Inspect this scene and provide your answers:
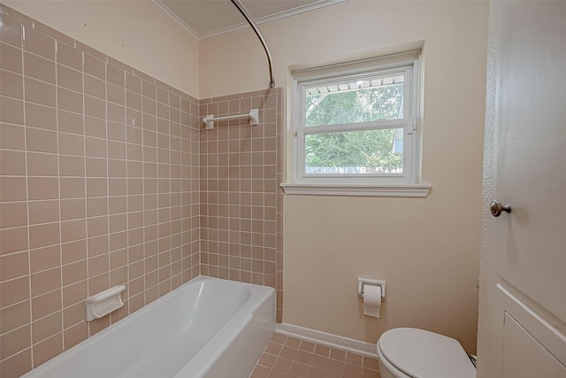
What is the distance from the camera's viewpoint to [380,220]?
4.81 feet

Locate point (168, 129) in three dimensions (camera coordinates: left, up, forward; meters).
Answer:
(0.85, 0.44, 1.64)

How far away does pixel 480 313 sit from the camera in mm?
697

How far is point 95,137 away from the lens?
1.19 meters

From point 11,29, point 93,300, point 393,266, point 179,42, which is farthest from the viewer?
point 179,42

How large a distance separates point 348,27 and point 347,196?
1147 mm

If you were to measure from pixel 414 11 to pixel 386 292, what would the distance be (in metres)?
1.78

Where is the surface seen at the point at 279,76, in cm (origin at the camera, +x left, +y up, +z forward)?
(2, 86, 168)

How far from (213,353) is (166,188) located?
1.12 meters

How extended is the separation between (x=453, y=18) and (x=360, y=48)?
1.68ft

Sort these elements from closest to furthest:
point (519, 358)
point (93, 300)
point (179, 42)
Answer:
point (519, 358) < point (93, 300) < point (179, 42)

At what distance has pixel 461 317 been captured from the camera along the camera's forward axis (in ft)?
4.35

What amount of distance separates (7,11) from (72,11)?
0.27 metres

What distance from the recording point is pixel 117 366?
4.05ft

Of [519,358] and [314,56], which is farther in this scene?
[314,56]

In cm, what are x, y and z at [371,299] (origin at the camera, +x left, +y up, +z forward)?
(-56, -70, 140)

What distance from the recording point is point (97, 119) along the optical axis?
47.5 inches

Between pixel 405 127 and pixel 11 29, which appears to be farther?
pixel 405 127

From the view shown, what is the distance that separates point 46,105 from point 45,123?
8 cm

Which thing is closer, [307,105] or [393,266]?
[393,266]

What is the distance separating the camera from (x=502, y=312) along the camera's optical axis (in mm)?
562

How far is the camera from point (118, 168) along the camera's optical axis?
1314 mm

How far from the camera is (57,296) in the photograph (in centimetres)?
105
